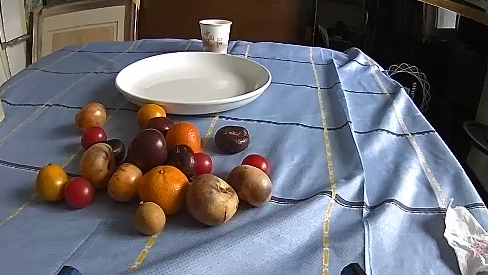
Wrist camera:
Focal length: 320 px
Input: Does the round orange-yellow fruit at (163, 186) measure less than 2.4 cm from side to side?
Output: No
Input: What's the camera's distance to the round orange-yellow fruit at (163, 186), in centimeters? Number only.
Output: 27.9
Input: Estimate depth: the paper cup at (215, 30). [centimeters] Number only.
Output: 65.3
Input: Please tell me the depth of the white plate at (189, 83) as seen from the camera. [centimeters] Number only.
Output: 55.7
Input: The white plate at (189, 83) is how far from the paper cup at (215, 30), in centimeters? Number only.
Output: 19.1
